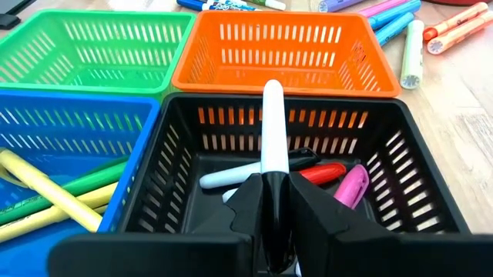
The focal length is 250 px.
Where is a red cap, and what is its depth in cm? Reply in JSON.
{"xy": [322, 173], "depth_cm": 17.3}
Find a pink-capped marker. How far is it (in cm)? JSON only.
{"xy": [351, 189], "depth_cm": 16.4}
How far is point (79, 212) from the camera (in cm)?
14.4
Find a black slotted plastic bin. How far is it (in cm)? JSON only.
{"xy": [358, 131], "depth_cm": 17.3}
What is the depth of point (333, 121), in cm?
16.9
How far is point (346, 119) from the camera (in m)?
0.168
